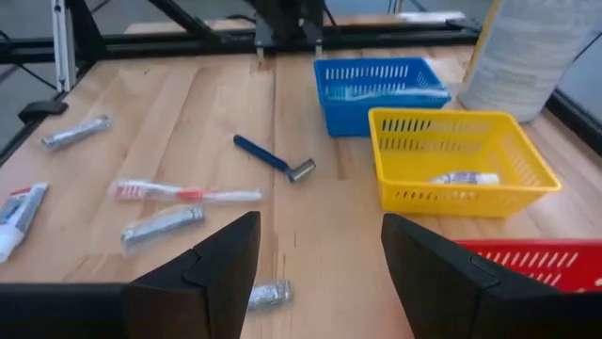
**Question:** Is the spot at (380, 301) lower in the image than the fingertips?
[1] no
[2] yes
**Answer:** 2

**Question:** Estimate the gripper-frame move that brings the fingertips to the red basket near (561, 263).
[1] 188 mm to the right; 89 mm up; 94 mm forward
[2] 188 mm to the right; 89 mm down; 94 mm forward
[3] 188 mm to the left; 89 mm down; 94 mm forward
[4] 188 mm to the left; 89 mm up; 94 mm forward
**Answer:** 2

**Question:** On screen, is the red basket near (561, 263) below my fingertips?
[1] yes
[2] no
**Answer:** 1

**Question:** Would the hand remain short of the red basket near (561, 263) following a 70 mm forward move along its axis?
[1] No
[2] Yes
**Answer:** 2

